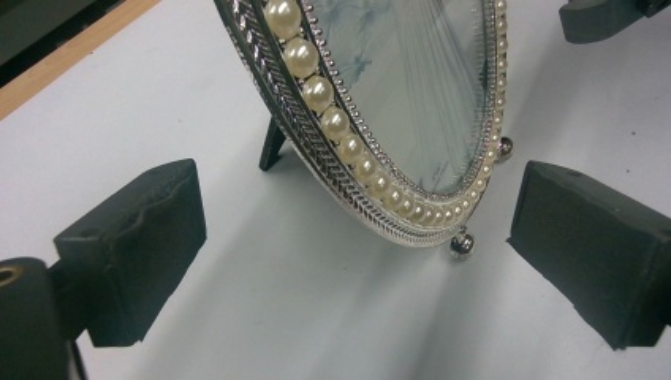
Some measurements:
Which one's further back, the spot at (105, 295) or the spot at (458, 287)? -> the spot at (458, 287)
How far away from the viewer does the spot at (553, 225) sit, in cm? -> approx. 7.8 centimetres
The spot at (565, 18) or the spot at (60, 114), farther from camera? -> the spot at (60, 114)
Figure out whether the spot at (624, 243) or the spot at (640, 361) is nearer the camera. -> the spot at (624, 243)
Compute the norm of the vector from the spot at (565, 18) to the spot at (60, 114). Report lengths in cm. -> approx. 32.2 centimetres
